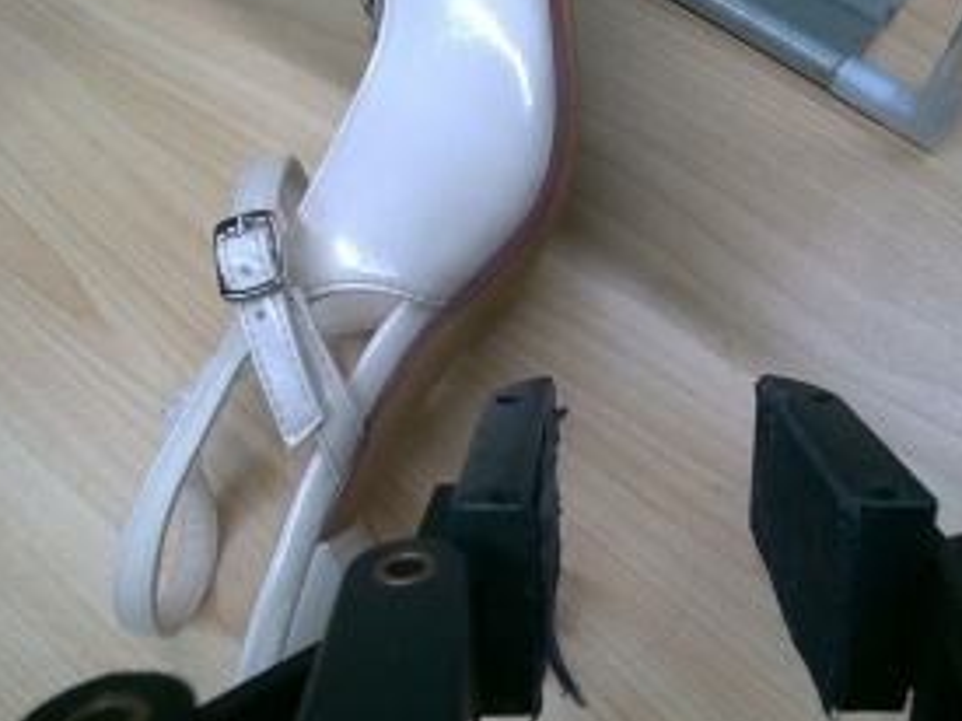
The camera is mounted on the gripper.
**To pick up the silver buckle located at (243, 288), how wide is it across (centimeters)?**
1.1 centimeters

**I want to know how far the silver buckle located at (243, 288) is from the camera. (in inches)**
5.4 inches

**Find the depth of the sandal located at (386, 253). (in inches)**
6.0 inches

